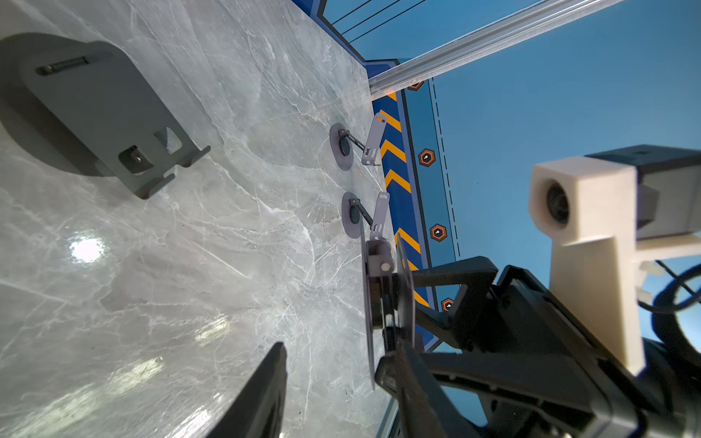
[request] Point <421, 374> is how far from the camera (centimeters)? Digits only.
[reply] 7.7
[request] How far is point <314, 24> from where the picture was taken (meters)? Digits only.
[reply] 0.438
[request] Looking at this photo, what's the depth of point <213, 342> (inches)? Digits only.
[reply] 8.3
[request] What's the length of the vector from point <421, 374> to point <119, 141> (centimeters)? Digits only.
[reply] 20.5
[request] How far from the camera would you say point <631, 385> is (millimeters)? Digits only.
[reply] 98
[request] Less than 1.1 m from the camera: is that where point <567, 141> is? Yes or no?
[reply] yes
